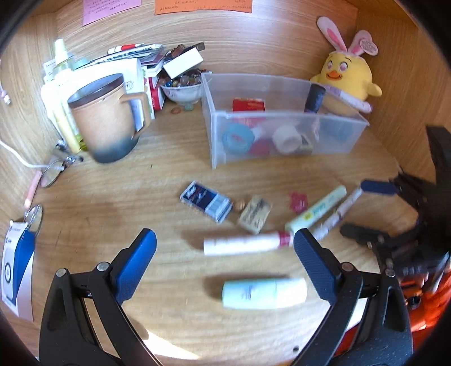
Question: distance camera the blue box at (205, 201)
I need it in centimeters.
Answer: The depth is 18.1 cm.

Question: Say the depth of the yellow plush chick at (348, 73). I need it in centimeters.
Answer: Roughly 25.7 cm.

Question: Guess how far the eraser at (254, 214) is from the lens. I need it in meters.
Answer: The eraser at (254, 214) sits about 0.169 m away.

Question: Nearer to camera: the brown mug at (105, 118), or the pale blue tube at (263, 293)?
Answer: The pale blue tube is closer.

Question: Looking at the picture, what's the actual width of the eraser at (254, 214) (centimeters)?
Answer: About 2.6 cm, judging by the image.

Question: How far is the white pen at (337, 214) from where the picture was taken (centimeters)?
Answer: About 16.1 cm.

